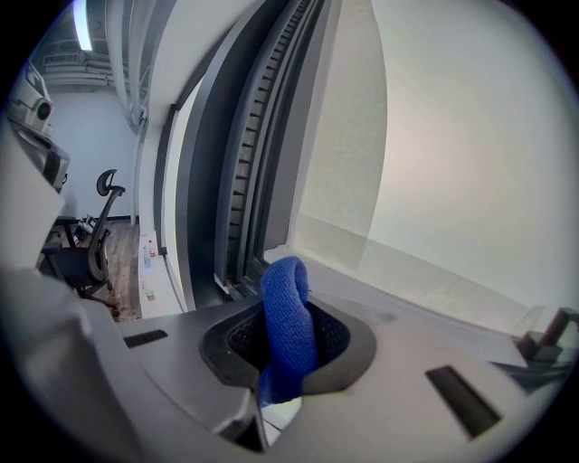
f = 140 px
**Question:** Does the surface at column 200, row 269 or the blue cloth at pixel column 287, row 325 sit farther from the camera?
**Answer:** the surface at column 200, row 269

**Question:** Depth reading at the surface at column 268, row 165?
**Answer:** 0.119 m

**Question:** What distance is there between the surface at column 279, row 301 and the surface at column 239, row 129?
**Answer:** 0.136 m

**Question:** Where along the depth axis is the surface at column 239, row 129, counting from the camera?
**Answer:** 0.100 m

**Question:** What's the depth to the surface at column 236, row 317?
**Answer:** 0.064 m

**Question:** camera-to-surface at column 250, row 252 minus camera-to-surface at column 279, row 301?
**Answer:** 0.066 m

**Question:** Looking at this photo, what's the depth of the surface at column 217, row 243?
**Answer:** 0.129 m

